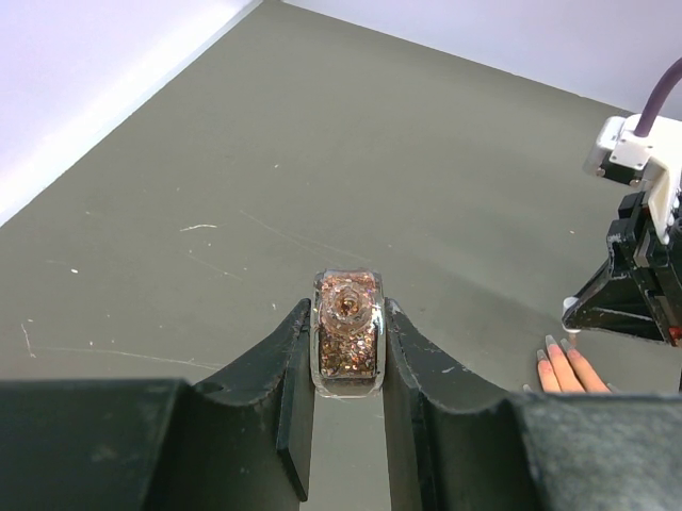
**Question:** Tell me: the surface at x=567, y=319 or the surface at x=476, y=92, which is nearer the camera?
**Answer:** surface at x=567, y=319

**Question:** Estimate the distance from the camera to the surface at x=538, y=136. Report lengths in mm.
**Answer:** 543

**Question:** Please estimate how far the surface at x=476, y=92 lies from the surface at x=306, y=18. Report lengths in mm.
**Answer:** 311

